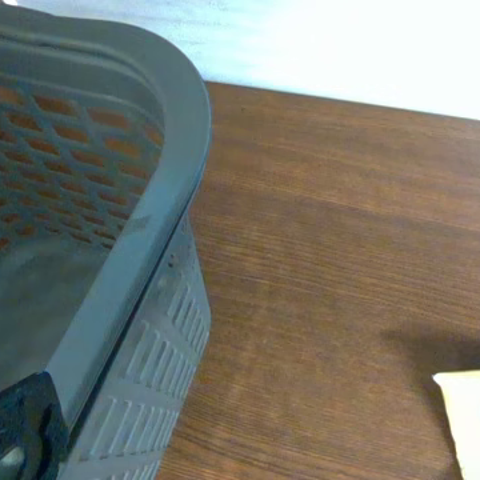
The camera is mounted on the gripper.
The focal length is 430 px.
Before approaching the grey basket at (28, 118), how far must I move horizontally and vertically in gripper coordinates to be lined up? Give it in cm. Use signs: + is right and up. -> (-15.9, 2.2)
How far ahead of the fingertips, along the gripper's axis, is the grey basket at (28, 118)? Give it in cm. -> 21.4
